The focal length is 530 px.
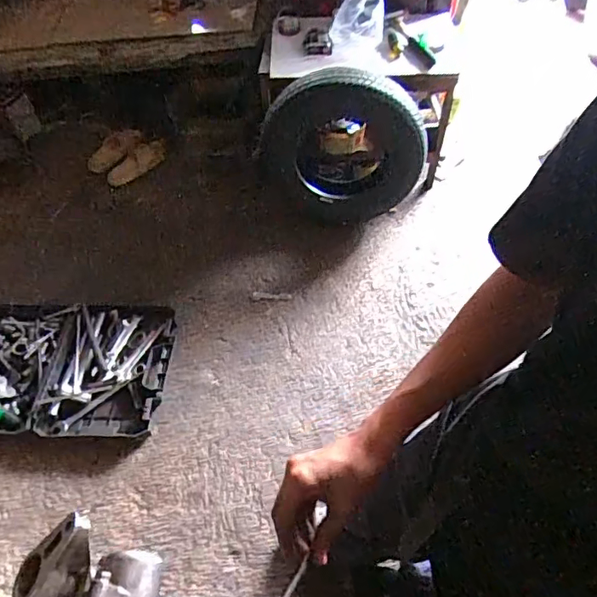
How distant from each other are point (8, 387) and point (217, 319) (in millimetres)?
608

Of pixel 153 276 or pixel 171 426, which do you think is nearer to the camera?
pixel 171 426

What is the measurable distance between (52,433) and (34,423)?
57mm

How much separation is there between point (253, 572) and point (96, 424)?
56.4cm

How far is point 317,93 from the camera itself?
147.5 centimetres

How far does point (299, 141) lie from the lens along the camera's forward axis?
5.276 ft

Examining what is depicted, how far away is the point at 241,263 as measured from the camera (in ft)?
5.657

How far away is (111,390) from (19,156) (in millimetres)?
1301

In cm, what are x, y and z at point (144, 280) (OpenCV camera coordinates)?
(-50.1, -6.0, 172.7)

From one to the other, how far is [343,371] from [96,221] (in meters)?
0.948

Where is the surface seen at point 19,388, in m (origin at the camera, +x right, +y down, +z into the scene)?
(-0.782, 0.251, 1.495)

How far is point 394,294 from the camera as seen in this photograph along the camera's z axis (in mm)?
1657

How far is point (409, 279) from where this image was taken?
168.4cm

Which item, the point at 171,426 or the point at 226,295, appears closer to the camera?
the point at 171,426

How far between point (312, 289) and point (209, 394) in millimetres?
454

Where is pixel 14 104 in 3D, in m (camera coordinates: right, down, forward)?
(-1.111, -0.759, 2.072)

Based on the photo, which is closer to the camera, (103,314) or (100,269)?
(103,314)

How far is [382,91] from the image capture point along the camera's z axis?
1495 mm

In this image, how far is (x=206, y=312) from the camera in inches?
64.98

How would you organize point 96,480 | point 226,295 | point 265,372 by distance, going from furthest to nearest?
point 226,295
point 265,372
point 96,480

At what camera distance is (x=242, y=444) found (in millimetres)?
1419

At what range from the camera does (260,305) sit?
1662mm

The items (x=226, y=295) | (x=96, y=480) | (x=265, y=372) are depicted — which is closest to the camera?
(x=96, y=480)
